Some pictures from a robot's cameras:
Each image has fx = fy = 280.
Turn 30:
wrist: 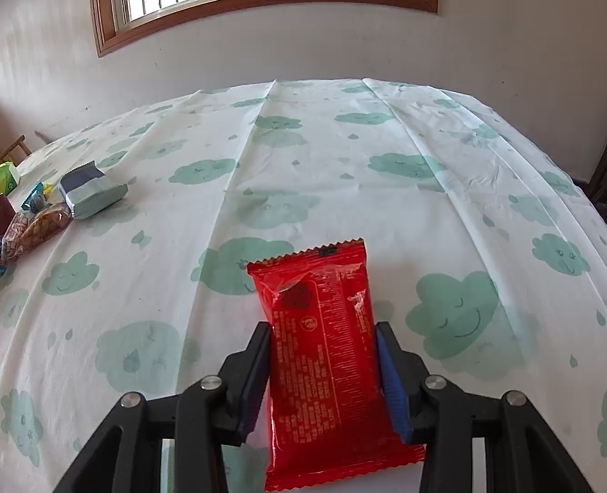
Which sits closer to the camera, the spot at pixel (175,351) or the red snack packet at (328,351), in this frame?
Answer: the red snack packet at (328,351)
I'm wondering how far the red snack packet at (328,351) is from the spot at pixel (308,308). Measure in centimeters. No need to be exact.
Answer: about 2 cm
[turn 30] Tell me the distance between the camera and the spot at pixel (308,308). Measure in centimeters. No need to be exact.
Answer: about 11 cm
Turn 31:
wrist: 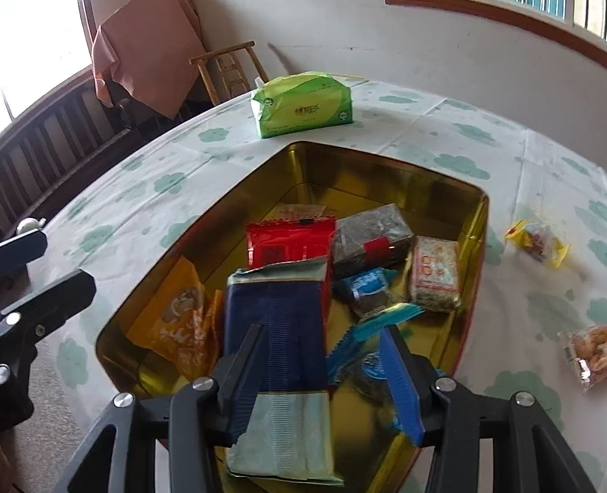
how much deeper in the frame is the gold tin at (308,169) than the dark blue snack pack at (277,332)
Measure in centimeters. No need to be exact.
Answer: about 12 cm
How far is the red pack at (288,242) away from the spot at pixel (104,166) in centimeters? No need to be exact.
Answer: about 215 cm
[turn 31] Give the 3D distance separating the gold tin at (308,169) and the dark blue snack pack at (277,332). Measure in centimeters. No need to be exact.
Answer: about 17 cm
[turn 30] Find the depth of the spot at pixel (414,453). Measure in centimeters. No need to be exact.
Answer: about 8 cm
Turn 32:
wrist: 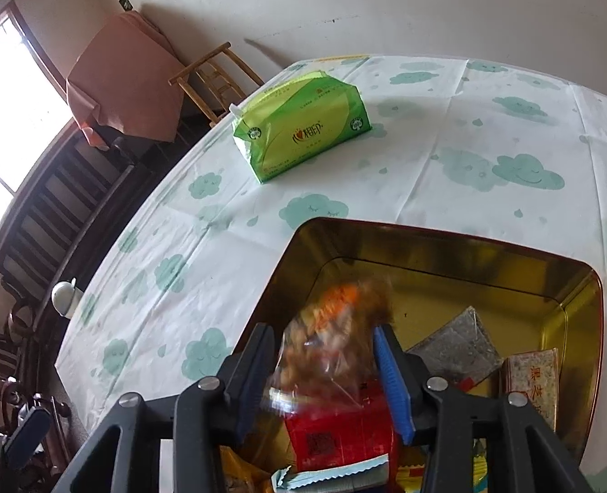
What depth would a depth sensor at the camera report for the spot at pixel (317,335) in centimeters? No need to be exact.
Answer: about 11 cm
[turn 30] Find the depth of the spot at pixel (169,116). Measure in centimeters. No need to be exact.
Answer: about 37 cm
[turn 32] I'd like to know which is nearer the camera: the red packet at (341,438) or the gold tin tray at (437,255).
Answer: the red packet
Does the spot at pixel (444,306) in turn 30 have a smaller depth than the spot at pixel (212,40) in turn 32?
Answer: yes
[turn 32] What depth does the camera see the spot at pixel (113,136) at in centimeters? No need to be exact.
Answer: about 170 cm
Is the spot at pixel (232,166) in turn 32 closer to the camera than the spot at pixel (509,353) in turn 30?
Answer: no
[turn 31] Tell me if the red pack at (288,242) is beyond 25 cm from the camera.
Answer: no
